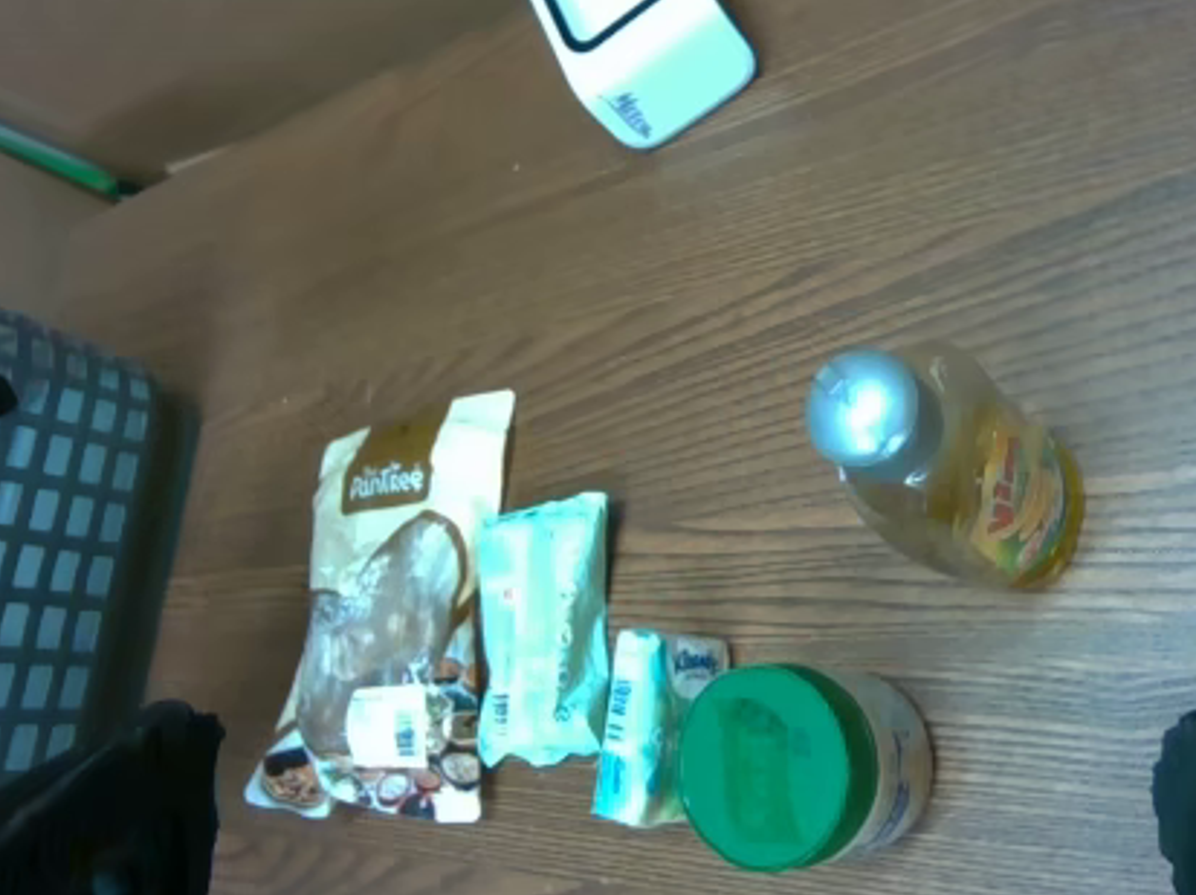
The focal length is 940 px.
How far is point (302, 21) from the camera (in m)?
0.705
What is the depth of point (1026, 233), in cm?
40.0
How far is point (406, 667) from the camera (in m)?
0.481
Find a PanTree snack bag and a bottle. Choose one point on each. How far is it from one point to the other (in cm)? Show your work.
PanTree snack bag: pixel (375, 748), depth ≈ 47.6 cm
Bottle: pixel (959, 473), depth ≈ 25.7 cm
Gap across the image ≈ 28.5 cm
Depth gap = 47.6 − 25.7 = 21.9 cm
Total distance = √(gap across the image² + depth gap²) = √(28.5² + 21.9²) = 35.9 cm
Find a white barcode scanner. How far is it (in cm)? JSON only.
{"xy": [650, 47], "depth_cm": 47.7}
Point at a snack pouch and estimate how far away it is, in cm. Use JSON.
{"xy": [540, 543], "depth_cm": 45.9}
